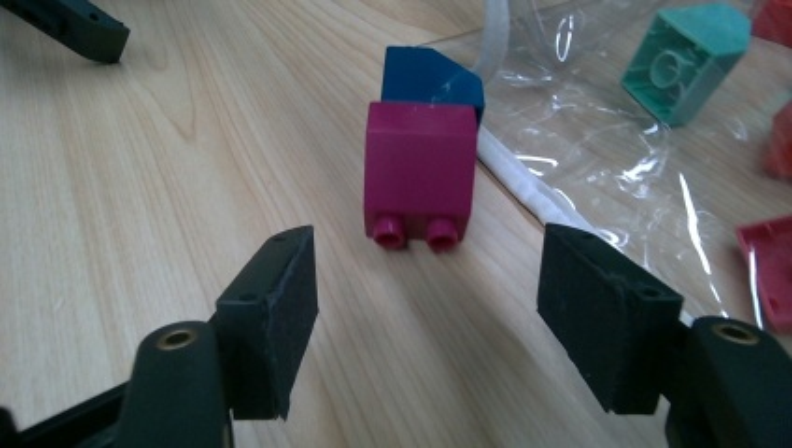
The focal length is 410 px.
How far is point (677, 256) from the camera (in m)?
0.129
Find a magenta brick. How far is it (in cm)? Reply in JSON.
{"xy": [421, 168], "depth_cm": 12.1}
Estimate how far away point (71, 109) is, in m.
0.163
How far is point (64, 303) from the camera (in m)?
0.117
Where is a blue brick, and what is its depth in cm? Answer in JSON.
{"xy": [430, 84], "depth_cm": 12.7}
